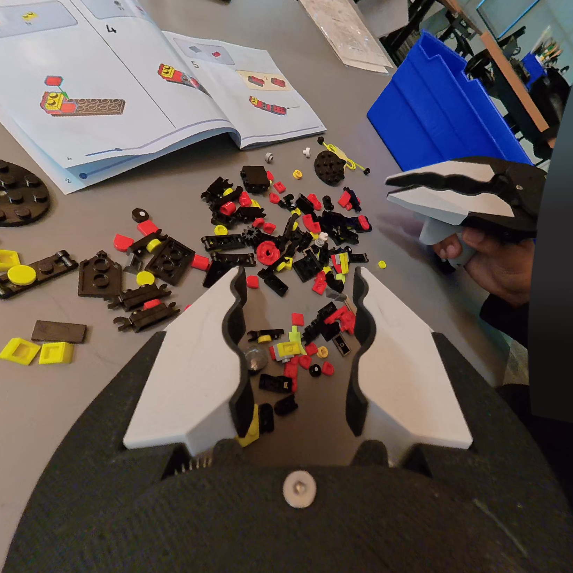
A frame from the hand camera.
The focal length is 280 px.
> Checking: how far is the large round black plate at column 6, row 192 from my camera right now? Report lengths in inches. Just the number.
5.2
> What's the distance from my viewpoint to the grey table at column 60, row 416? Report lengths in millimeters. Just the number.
111
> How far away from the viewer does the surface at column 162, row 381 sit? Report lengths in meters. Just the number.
0.076
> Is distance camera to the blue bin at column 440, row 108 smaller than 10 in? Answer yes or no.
No
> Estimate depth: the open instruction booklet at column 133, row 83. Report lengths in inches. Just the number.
6.7
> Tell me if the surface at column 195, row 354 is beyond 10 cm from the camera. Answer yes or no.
No
